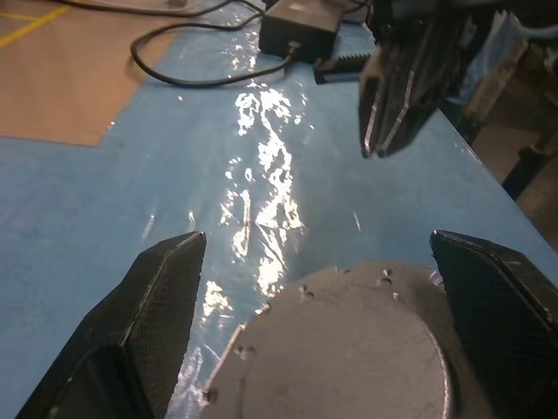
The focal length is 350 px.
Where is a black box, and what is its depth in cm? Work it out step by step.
Pixel: (296, 30)
Edges: (263, 19), (336, 35)
Apparent size = √((336 - 263)² + (35 - 19)²) = 75 px
Real size ≈ 8.9 cm
Depth = focal length × real size / apparent size = 350 × 8.9 / 75 = 41.5 cm
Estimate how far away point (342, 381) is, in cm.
8.6
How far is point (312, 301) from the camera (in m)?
0.11
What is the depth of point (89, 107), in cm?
29.0
